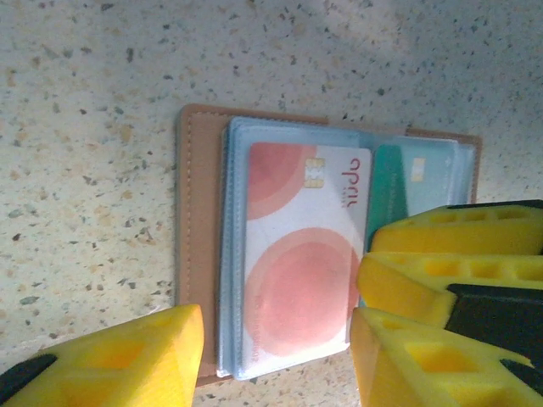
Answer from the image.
**Question:** Has the green credit card seen at (407, 182) got more than 6 cm of space between it and the camera? Write 1 for yes and 0 for no.
**Answer:** 1

**Question:** Has the card holder seen at (199, 212) got more than 4.8 cm of space between it and the camera? Write 1 for yes and 0 for no.
**Answer:** 1

**Question:** Has the surface at (408, 105) got more than 9.8 cm of space between it and the camera? Write 1 for yes and 0 for no.
**Answer:** 1

**Question:** Has the surface at (407, 96) got more than 12 cm of space between it and the camera? Write 1 for yes and 0 for no.
**Answer:** 1

